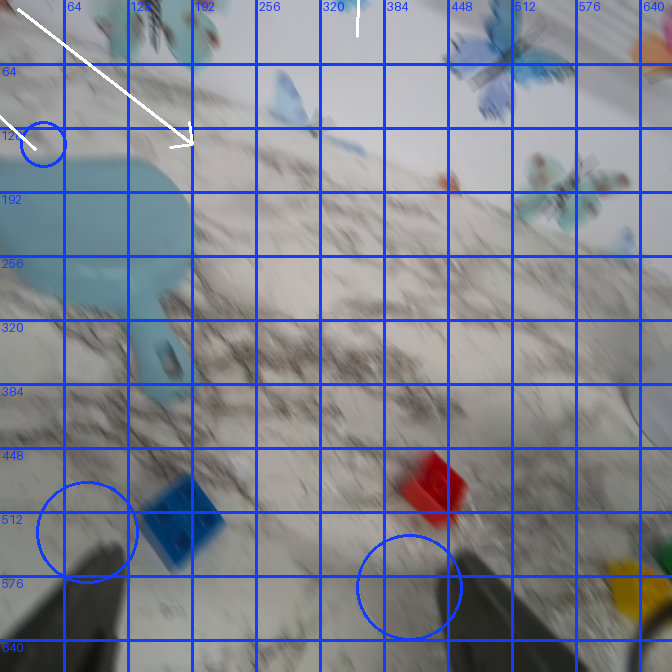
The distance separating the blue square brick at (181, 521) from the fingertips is fourteen centimetres.
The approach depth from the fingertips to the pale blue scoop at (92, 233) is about twenty-two centimetres.
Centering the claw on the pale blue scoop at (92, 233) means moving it twelve centimetres left and one centimetre up.
